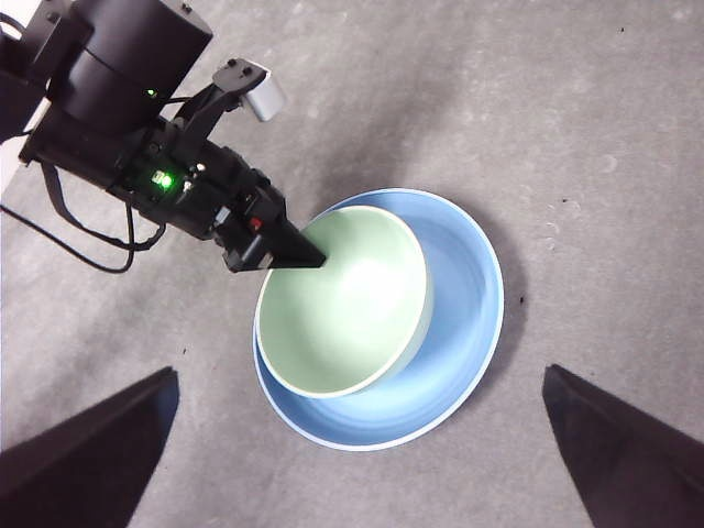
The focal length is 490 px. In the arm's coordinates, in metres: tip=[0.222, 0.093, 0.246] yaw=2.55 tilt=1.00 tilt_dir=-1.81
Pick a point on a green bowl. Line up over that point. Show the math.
Green bowl: at (341, 325)
Going straight down, the gripper lands at: (537, 489)
Offset right in the picture: about -0.119 m
Offset up in the picture: about 0.115 m
Picture right, in the arm's axes = (cos(yaw), sin(yaw)) = (cos(2.55), sin(2.55)) = (-0.830, 0.558)
Picture up, in the arm's axes = (-sin(yaw), cos(yaw)) = (-0.558, -0.830)
Move = offset right * picture right + offset up * picture up = -0.119 * (-0.830, 0.558) + 0.115 * (-0.558, -0.830) = (0.035, -0.162) m
New position = tip + move = (0.222, 0.093) + (0.035, -0.162) = (0.257, -0.069) m
Length of the move = sqrt(0.035^2 + (-0.162)^2) = 0.166 m
Lined up already (within 0.02 m)? 0.166 >= 0.02, so no
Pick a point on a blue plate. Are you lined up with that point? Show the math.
Blue plate: at (382, 417)
Going straight down, the gripper lands at: (537, 489)
Offset right in the picture: about -0.091 m
Offset up in the picture: about 0.046 m
Picture right, in the arm's axes = (cos(yaw), sin(yaw)) = (cos(2.55), sin(2.55)) = (-0.830, 0.558)
Picture up, in the arm's axes = (-sin(yaw), cos(yaw)) = (-0.558, -0.830)
Move = offset right * picture right + offset up * picture up = -0.091 * (-0.830, 0.558) + 0.046 * (-0.558, -0.830) = (0.050, -0.089) m
New position = tip + move = (0.222, 0.093) + (0.050, -0.089) = (0.272, 0.004) m
Length of the move = sqrt(0.050^2 + (-0.089)^2) = 0.102 m
Lined up (within 0.02 m)? 0.102 >= 0.02, so no
